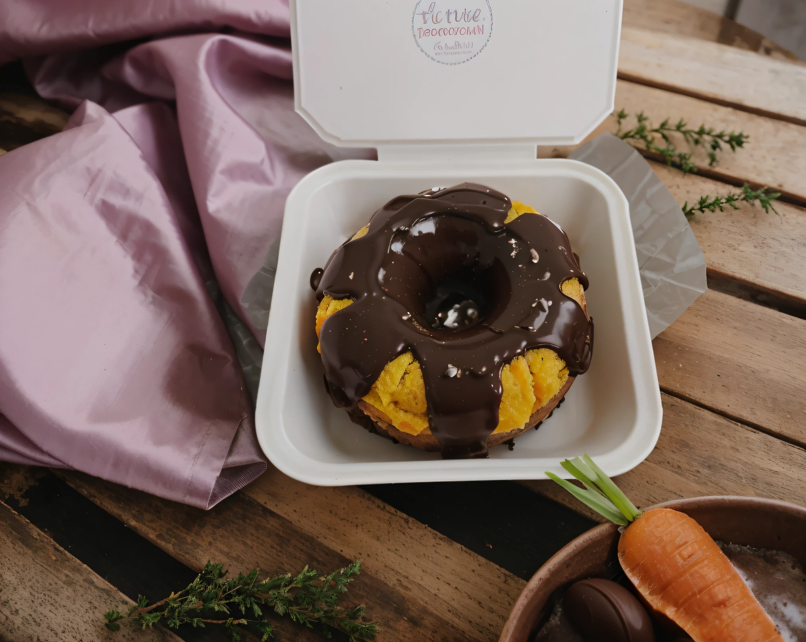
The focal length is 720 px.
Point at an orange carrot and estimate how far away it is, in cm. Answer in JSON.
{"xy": [691, 579], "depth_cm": 24.2}
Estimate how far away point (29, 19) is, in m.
0.393
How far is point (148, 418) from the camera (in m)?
0.317
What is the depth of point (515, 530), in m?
0.295
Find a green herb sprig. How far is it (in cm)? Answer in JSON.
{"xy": [252, 602], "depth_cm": 27.7}
